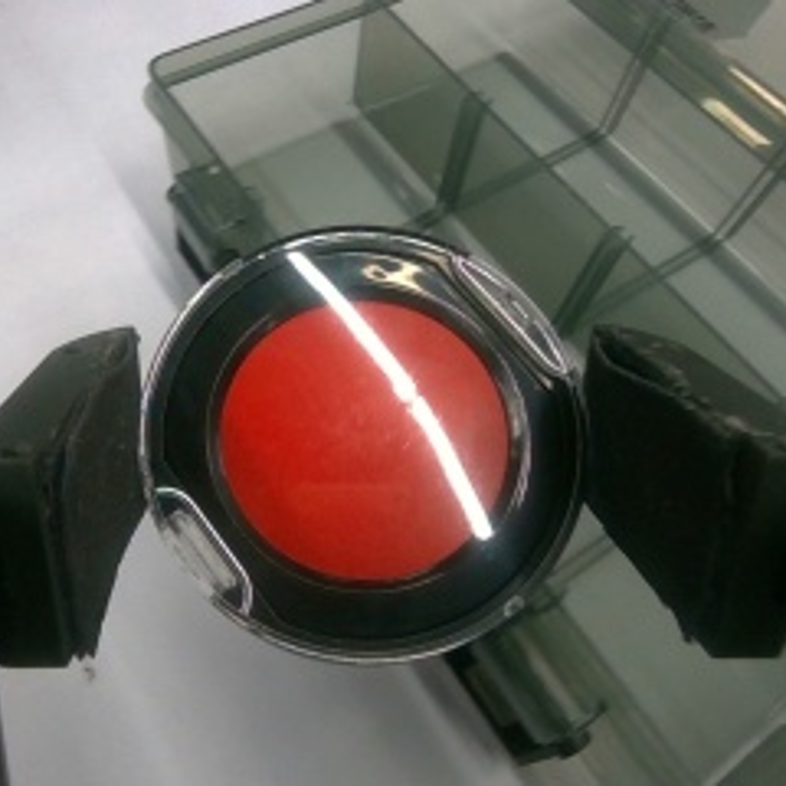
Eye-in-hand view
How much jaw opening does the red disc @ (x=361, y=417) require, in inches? 1.4
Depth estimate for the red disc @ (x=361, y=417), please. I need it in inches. 3.5
